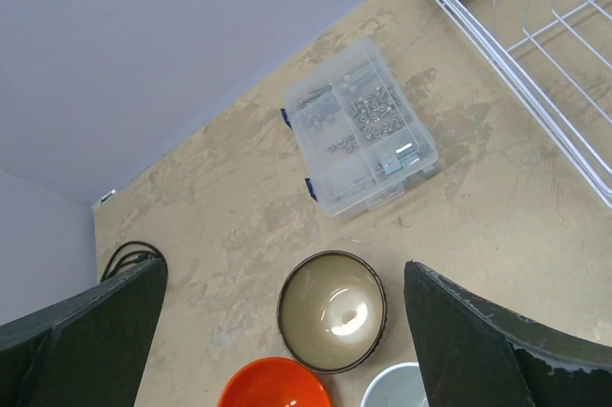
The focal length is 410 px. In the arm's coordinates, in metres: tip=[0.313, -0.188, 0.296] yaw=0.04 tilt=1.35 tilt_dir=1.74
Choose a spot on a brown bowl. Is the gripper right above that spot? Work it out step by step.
Brown bowl: pixel (331, 298)
Going straight down, the gripper lands at: (449, 351)
Gap right in the picture ≈ -0.110 m
Gap up in the picture ≈ 0.058 m
Picture right, in the arm's axes = (cos(yaw), sin(yaw)) = (cos(0.04), sin(0.04)) = (0.999, 0.040)
Picture up, in the arm's axes = (-sin(yaw), cos(yaw)) = (-0.040, 0.999)
Move = gap right × picture right + gap up × picture up = -0.110 × (0.999, 0.040) + 0.058 × (-0.040, 0.999) = (-0.112, 0.054) m
New position = tip + move = (0.313, -0.188) + (-0.112, 0.054) = (0.201, -0.134) m
Distance to move = √((-0.112)² + 0.054²) = 0.124 m
Lined up (within 0.02 m)? 0.124 ≥ 0.02, so no
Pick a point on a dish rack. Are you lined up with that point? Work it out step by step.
Dish rack: pixel (574, 35)
Going straight down, the gripper lands at: (449, 351)
Gap right in the picture ≈ 0.177 m
Gap up in the picture ≈ 0.296 m
Picture right, in the arm's axes = (cos(yaw), sin(yaw)) = (cos(0.04), sin(0.04)) = (0.999, 0.040)
Picture up, in the arm's axes = (-sin(yaw), cos(yaw)) = (-0.040, 0.999)
Move = gap right × picture right + gap up × picture up = 0.177 × (0.999, 0.040) + 0.296 × (-0.040, 0.999) = (0.165, 0.303) m
New position = tip + move = (0.313, -0.188) + (0.165, 0.303) = (0.478, 0.115) m
Distance to move = √(0.165² + 0.303²) = 0.345 m
Lined up (within 0.02 m)? 0.345 ≥ 0.02, so no
